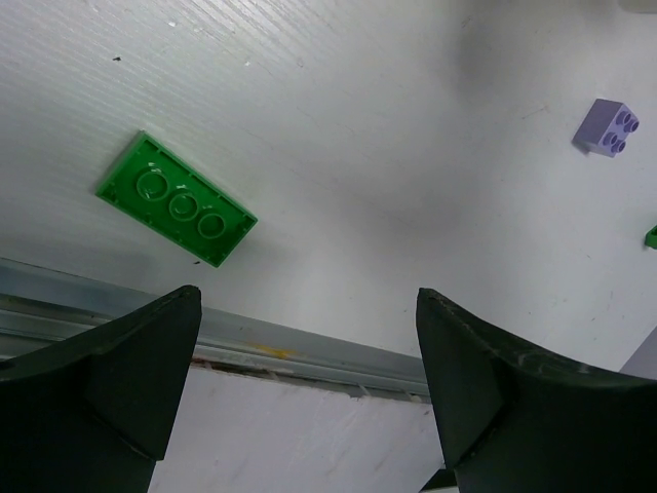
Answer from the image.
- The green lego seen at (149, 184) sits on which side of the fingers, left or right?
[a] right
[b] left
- b
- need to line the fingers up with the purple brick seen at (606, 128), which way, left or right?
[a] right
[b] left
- a
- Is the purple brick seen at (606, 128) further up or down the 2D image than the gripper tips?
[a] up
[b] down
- a
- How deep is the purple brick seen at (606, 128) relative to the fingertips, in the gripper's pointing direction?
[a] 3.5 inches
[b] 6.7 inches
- b
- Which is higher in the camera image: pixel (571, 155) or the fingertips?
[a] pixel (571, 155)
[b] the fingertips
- a
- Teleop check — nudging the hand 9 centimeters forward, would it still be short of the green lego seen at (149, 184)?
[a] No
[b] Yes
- a
